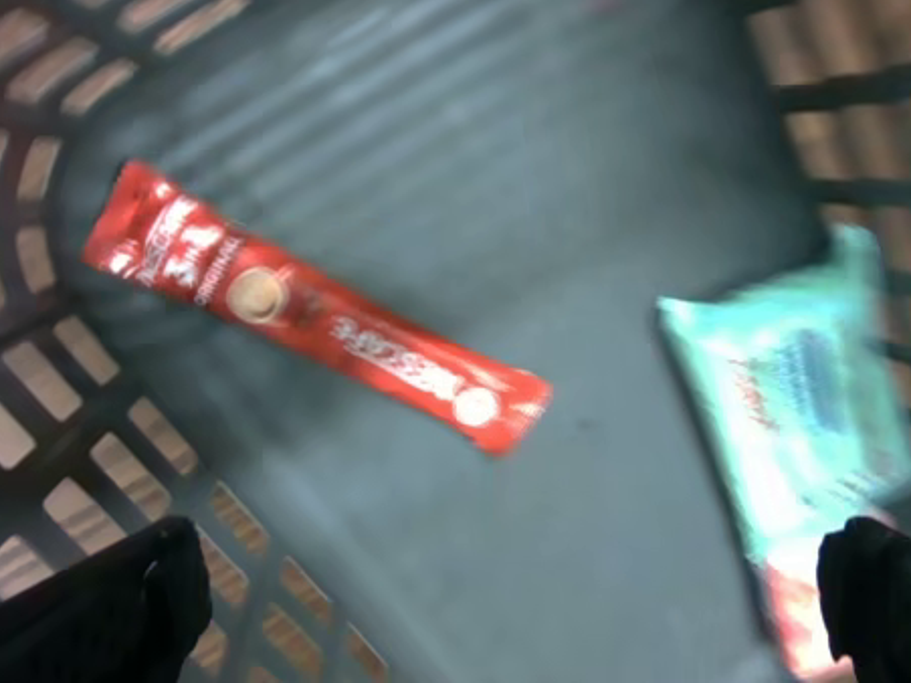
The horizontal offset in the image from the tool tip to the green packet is 3.6 in to the right.
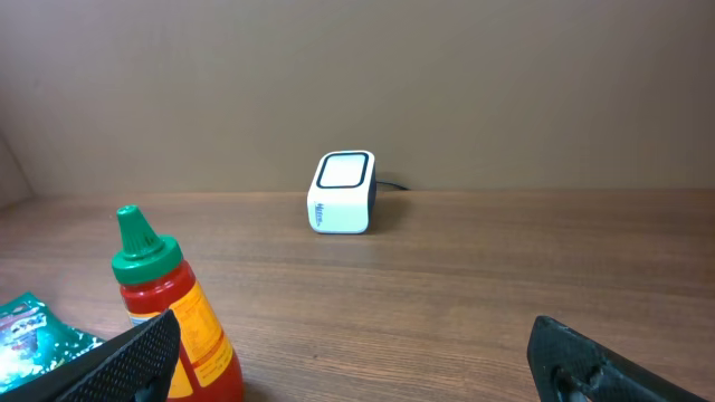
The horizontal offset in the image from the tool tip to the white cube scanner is 0.7 in to the left.
